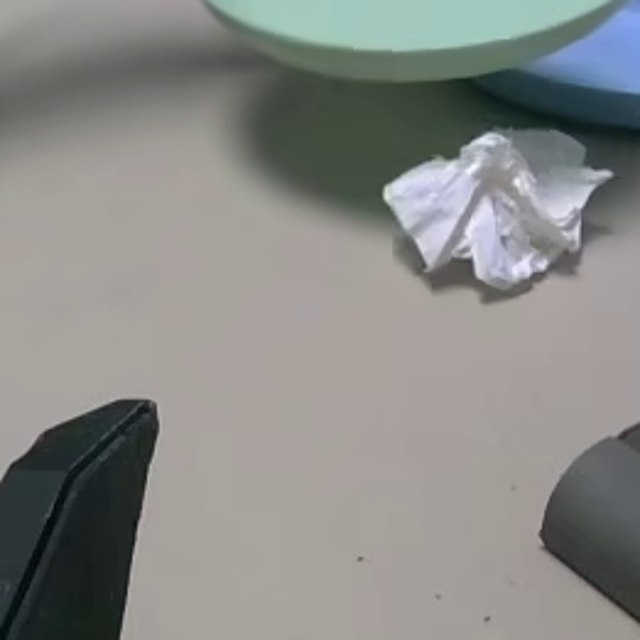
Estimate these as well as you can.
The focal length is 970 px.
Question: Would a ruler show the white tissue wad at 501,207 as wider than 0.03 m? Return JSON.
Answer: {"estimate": true}

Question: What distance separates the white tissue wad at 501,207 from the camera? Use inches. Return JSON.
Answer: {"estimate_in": 13.6}

